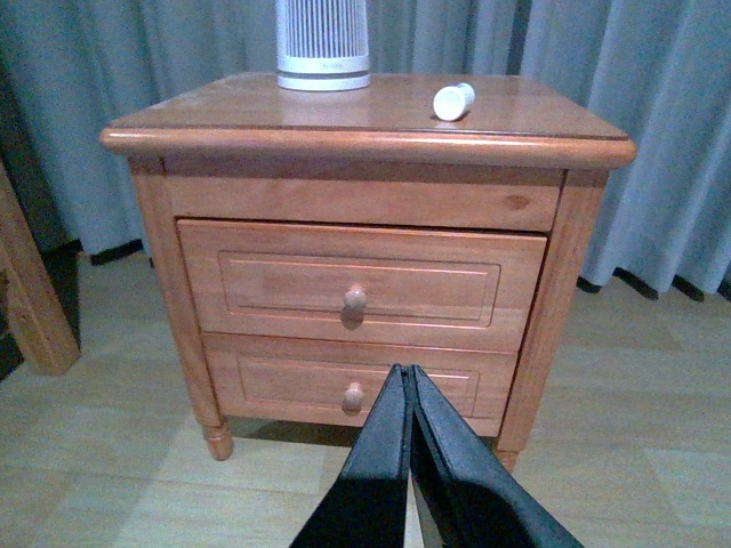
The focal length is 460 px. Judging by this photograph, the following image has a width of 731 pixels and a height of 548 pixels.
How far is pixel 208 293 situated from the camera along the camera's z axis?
20.56 inches

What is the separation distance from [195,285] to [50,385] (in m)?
0.531

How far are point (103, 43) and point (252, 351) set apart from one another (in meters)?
0.834

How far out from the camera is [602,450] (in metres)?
0.714

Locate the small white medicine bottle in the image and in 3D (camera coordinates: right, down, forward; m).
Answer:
[452,99], at (0.082, -0.169, 0.426)

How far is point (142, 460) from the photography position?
2.278 ft

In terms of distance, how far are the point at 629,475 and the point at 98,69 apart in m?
1.317

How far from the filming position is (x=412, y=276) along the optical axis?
1.592 feet

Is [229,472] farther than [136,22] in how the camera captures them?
No

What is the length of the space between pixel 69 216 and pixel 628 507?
139.1cm

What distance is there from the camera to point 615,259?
108.2 centimetres

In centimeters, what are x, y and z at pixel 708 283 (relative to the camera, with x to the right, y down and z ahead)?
(80.5, 1.0, 105.7)

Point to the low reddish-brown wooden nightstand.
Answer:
(229, 120)

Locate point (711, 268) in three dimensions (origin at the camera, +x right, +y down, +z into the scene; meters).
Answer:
(0.796, -0.024, 1.038)

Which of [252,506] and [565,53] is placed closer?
[252,506]

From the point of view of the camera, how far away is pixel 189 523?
23.98 inches

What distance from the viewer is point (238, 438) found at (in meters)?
0.728

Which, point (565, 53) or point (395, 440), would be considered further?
point (565, 53)

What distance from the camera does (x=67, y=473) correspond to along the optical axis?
0.675m
